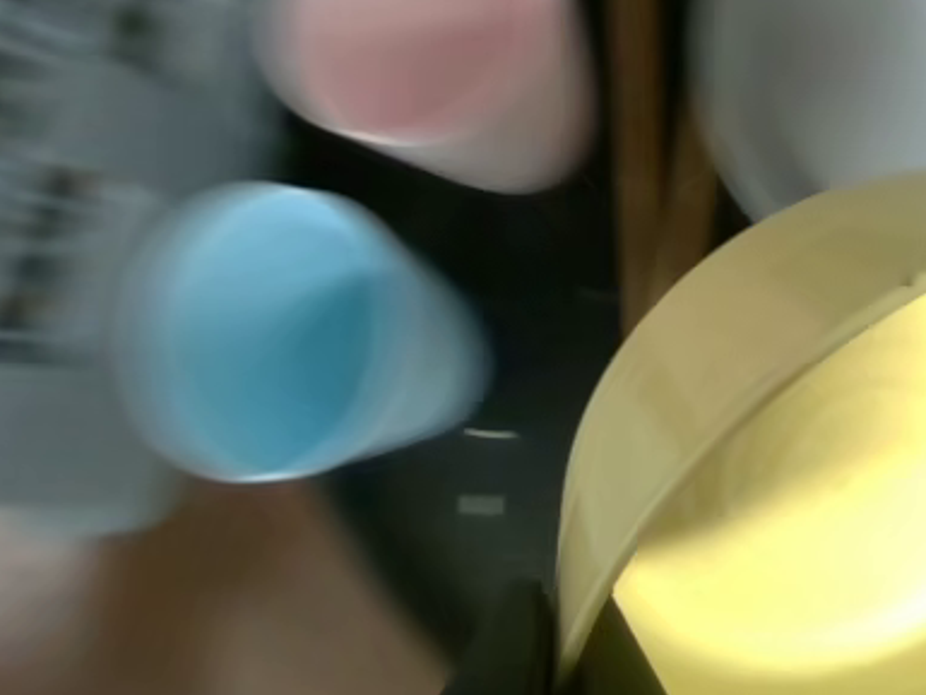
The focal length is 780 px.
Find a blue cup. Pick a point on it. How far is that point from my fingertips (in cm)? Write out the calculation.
Where the fingertips would meet: pixel (551, 619), depth ~ 9.5 cm
Blue cup: pixel (301, 349), depth ~ 23.4 cm
Ahead = object depth - fingertip depth = 23.4 - 9.5 = 13.9 cm
Right of the fingertips ~ -7.5 cm
Down from the fingertips ~ -3.0 cm
Total distance = sqrt(ahead**2 + right**2 + down**2) = sqrt(13.9**2 + (-7.5)**2 + (-3.0)**2) = 16.1 cm
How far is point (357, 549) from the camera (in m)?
0.279
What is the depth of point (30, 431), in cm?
24.0
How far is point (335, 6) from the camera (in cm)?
21.8
